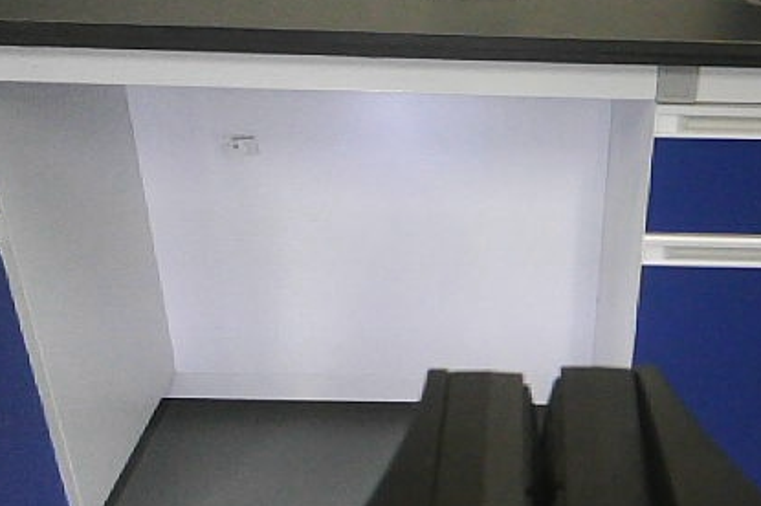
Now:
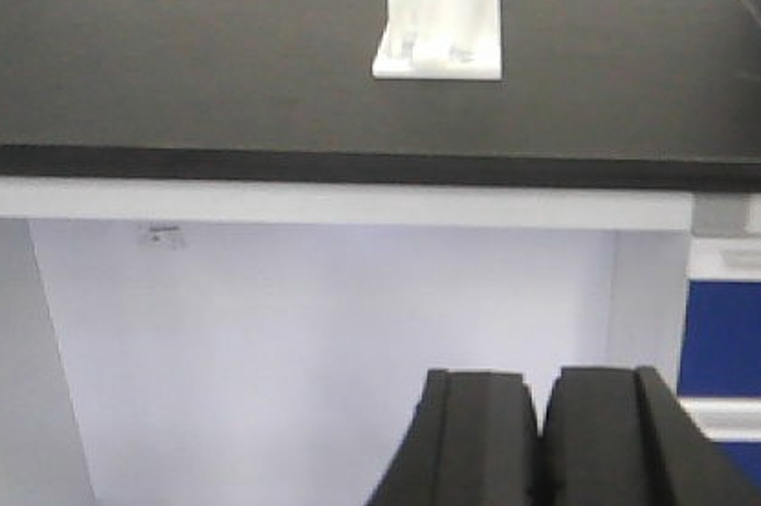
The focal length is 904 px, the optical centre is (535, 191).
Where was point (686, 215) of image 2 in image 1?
[652, 87]
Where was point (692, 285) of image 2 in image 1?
[656, 141]
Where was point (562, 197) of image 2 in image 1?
[561, 69]
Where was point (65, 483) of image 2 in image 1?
[154, 354]
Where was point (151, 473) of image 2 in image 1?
[223, 352]
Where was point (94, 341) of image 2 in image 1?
[182, 235]
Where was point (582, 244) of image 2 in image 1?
[581, 154]
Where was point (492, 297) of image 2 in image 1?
[508, 199]
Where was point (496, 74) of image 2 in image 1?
out of view
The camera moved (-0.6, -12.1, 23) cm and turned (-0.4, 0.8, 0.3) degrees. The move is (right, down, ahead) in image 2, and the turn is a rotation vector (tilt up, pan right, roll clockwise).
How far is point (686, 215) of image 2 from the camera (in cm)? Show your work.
Same point in image 1: (652, 87)
Lens distortion: small
With the camera's turn undone = (652, 87) rotated by (0.4, -0.8, -0.3) degrees = (639, 80)
Shift in y = 80 - 215 = -135 px
Pixels from centre = 80 - 191 = -111 px
Depth = (focal length × move down - pixels from centre × move ahead) / shift = (904 × (-12.1) - (-111) × 23) / (-135) = (-10938.4 - (-2553)) / (-135) = -8385.4 / (-135) = 62.1 cm
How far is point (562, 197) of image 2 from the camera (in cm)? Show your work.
Same point in image 1: (561, 69)
Lens distortion: small
With the camera's turn undone = (561, 69) rotated by (0.4, -0.8, -0.3) degrees = (548, 63)
Shift in y = 63 - 197 = -134 px
Pixels from centre = 63 - 191 = -128 px
Depth = (focal length × move down - pixels from centre × move ahead) / shift = (904 × (-12.1) - (-128) × 23) / (-134) = (-10938.4 - (-2944)) / (-134) = -7994.4 / (-134) = 59.7 cm
